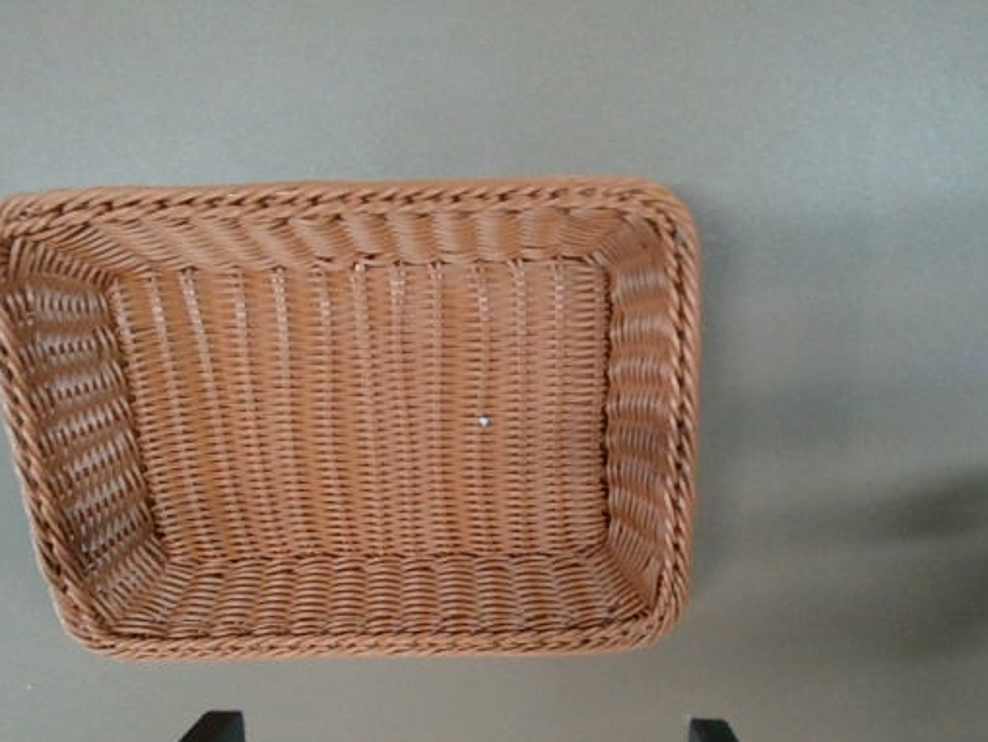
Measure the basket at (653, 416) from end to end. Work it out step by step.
True span ≈ 34.5 cm
Endpoints: (7, 425), (694, 414)
Apparent span = √((694 - 7)² + (425 - 414)²) = 687 px
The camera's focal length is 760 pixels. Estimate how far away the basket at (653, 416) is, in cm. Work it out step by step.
Distance from the camera = focal length × true span / apparent span = 760 × 34.5 / 687 = 38.2 cm
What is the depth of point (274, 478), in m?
0.445
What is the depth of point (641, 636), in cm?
41.7
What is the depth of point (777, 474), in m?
0.450
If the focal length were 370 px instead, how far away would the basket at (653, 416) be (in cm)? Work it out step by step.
Distance from the camera = focal length × true span / apparent span = 370 × 34.5 / 687 = 18.6 cm
